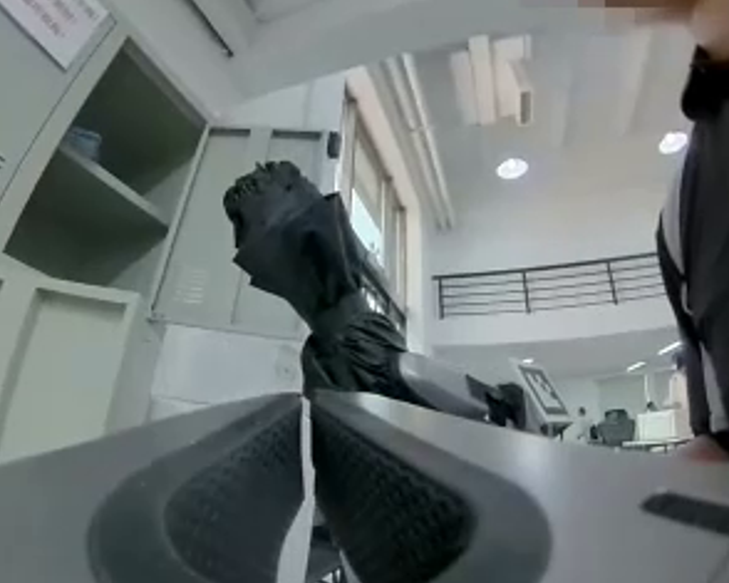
From where the camera sits, does the umbrella at pixel (303, 264) lie nearer than the point at (544, 351)?
Yes.
From where the camera sits, does the point at (631, 83) lie nearer than the point at (43, 289)?
No.
From where the camera sits, does the point at (410, 219) lie nearer than the point at (375, 341)?
No.
From where the camera sits, does the point at (152, 405) lie nearer than the point at (437, 286)?
Yes.
